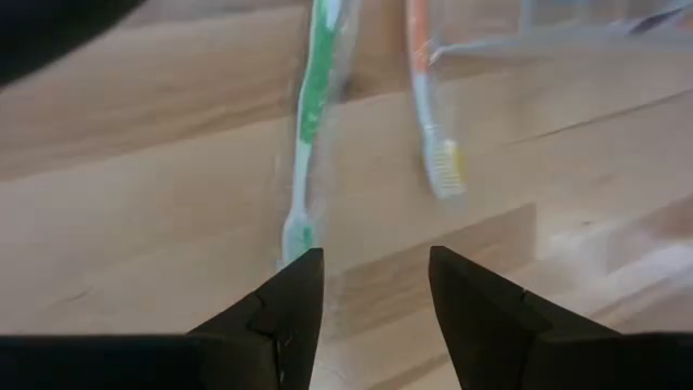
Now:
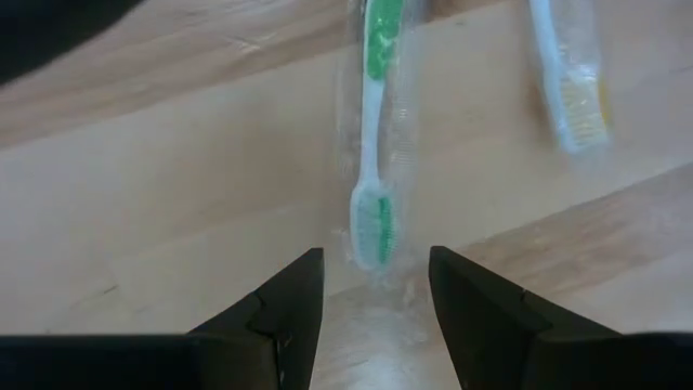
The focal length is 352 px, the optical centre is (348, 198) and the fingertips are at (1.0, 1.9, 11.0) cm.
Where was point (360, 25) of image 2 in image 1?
[296, 103]
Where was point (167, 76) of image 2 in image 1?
[146, 132]
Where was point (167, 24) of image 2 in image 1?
[150, 94]
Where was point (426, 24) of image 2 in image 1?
[341, 105]
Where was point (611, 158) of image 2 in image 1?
[464, 203]
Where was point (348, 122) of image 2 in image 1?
[283, 172]
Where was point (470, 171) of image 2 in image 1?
[370, 209]
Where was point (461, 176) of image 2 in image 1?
[364, 212]
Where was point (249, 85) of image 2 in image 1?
[210, 141]
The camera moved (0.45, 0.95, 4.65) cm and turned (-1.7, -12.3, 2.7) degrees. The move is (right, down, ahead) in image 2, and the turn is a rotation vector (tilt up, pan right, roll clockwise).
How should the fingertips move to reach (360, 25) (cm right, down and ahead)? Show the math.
Same point in image 1: (296, 103)
Lens distortion: small
With the camera's turn undone = (296, 103) rotated by (1.7, 12.3, -2.7) degrees = (367, 93)
Parallax in y = 93 - 25 = 68 px
Pixels from centre = 93 - 198 = -105 px
Depth = (focal length * move down - pixels from centre * move ahead) / parallax = (352 * 0.95 - (-105) * 4.65) / 68 = (334.4 - (-488.25)) / 68 = 822.65 / 68 = 12.1 cm
Right of the camera = (x - centre x) * depth / focal length = (360 - 348) * 12.1 / 352 = 0.4 cm
Down from the camera = (y - centre y) * depth / focal length = (25 - 198) * 12.1 / 352 = -5.9 cm
Offset = (right, down, depth) - fingertips = (0.4, -5.9, 12.1) - (1.0, 1.9, 11.0) = (-0.6, -7.8, 1.1) cm
Is that point where the fingertips would close? no
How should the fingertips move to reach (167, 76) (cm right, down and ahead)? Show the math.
Same point in image 1: (146, 132)
Lens distortion: small
With the camera's turn undone = (146, 132) rotated by (1.7, 12.3, -2.7) degrees = (233, 135)
Parallax in x = 233 - 167 = 66 px
Pixels from centre = 233 - 348 = -115 px
Depth = (focal length * move right - pixels from centre * move ahead) / parallax = (352 * 0.45 - (-115) * 4.65) / 66 = (158.4 - (-534.75)) / 66 = 693.15 / 66 = 10.5 cm
Right of the camera = (x - centre x) * depth / focal length = (167 - 348) * 10.5 / 352 = -5.4 cm
Down from the camera = (y - centre y) * depth / focal length = (76 - 198) * 10.5 / 352 = -3.6 cm
Offset = (right, down, depth) - fingertips = (-5.4, -3.6, 10.5) - (1.0, 1.9, 11.0) = (-6.4, -5.5, -0.5) cm
Is that point where the fingertips would close? no
